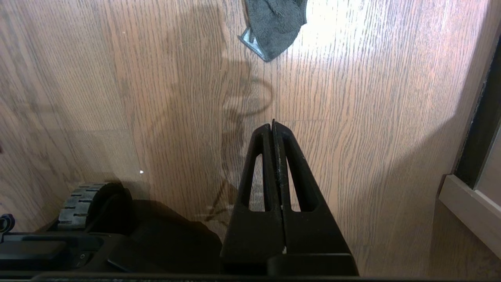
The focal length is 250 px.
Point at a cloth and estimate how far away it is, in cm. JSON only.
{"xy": [274, 23], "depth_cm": 35.9}
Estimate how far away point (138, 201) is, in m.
0.548
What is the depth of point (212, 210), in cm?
55.0
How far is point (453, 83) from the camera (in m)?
0.431
